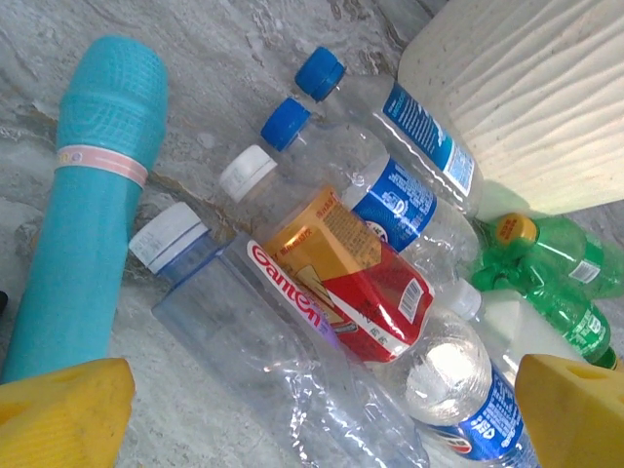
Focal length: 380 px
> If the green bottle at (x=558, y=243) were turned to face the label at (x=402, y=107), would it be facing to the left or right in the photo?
Left
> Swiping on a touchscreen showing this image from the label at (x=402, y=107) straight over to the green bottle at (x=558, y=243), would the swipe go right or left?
Right
